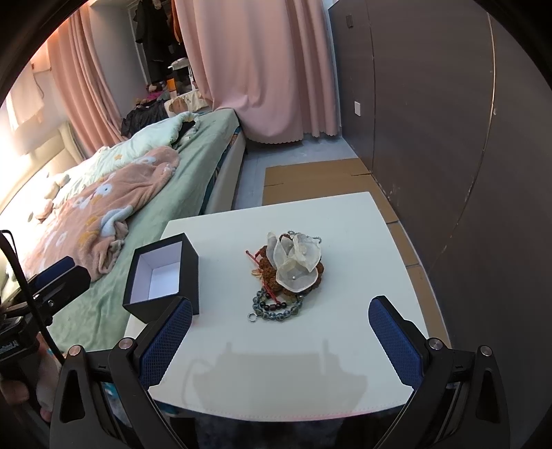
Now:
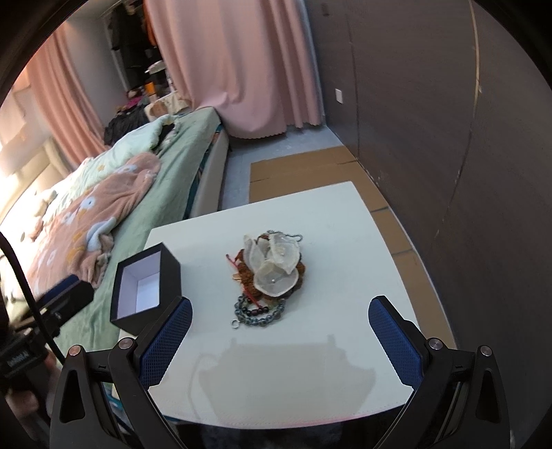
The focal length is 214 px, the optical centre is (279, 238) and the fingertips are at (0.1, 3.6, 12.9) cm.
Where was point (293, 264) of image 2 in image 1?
[314, 262]
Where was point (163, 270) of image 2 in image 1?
[183, 259]
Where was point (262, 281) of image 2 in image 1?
[284, 277]
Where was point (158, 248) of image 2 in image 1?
[179, 238]
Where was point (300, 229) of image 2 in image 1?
[319, 233]
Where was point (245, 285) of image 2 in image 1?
[265, 280]
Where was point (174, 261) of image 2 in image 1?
[193, 253]
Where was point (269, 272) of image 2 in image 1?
[291, 269]
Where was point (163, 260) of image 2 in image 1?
[183, 250]
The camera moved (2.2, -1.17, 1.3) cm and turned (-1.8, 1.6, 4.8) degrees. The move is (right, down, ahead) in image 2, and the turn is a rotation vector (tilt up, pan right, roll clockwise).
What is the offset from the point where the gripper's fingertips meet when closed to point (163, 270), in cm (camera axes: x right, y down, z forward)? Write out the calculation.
Same point in image 1: (183, 259)
Lens distortion: too large to triangulate
Estimated depth ≈ 26.9 cm
Right of the camera ≈ -16.6 cm
Down from the camera ≈ 4.6 cm
From the fingertips = (right, down, depth) - fingertips = (-16.6, 4.6, 26.9) - (0.1, 3.6, 12.9) = (-16.7, 1.0, 14.0) cm
Is that point where the fingertips would close? no
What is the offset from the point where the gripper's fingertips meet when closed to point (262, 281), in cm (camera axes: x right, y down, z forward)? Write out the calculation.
Same point in image 1: (284, 277)
Lens distortion: small
Corrected for the turn = (284, 277) rotated by (1.8, -1.6, -4.8) degrees = (281, 270)
Shift in x = 281 - 262 = 19 px
Pixels from centre = 281 - 279 = 2 px
Depth = (focal length * move right - pixels from centre * move ahead) / shift = (214 * 2.2 - 2 * 1.3) / 19 = (470.8 - 2.6) / 19 = 468.2 / 19 = 24.6 cm
Right of the camera = (x - centre x) * depth / focal length = (262 - 279) * 24.6 / 214 = -2.0 cm
Down from the camera = (y - centre y) * depth / focal length = (281 - 238) * 24.6 / 214 = 4.9 cm
From the fingertips = (right, down, depth) - fingertips = (-2.0, 4.9, 24.6) - (0.1, 3.6, 12.9) = (-2.1, 1.3, 11.7) cm
Is that point where the fingertips would close? no
